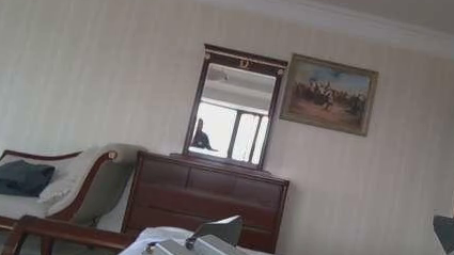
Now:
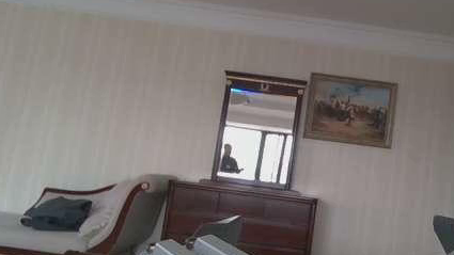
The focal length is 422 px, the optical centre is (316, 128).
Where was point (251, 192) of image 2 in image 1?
[222, 169]
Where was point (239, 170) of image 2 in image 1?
[211, 146]
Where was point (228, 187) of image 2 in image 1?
[199, 162]
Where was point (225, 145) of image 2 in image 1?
[199, 121]
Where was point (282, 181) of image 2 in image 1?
[254, 161]
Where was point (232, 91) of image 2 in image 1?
[210, 65]
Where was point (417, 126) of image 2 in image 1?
[393, 116]
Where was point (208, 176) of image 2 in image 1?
[179, 150]
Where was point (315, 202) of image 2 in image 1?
[287, 184]
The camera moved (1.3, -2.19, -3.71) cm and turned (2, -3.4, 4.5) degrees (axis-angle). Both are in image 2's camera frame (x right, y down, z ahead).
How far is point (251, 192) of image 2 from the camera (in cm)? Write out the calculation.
Same point in image 1: (222, 169)
Lens distortion: small
With the camera's turn undone = (222, 169) rotated by (-2, 3.4, -4.5) degrees = (252, 190)
Disparity in y = 190 - 192 = -2 px, too small to triangulate
Depth by eye ≈ 326.0 cm
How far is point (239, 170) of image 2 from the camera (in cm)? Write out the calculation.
Same point in image 1: (211, 146)
Lens distortion: small
With the camera's turn undone = (211, 146) rotated by (-2, 3.4, -4.5) degrees = (239, 168)
Disparity in y = 168 - 170 = -2 px, too small to triangulate
Depth by eye ≈ 371.8 cm
